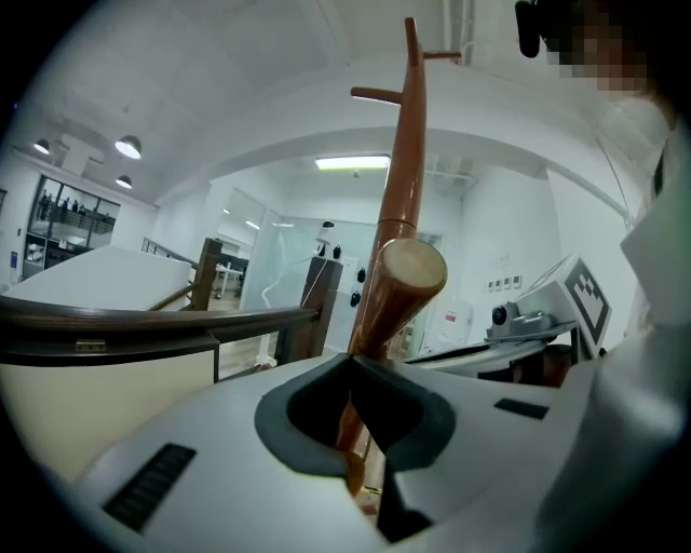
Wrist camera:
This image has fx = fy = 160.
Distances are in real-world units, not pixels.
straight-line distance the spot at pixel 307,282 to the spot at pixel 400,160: 0.81 meters
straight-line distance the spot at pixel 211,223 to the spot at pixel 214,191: 0.51 meters
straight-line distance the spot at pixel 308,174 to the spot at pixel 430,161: 2.60 meters
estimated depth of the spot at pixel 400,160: 0.12 meters
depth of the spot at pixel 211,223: 2.08 meters
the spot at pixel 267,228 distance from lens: 3.28 meters
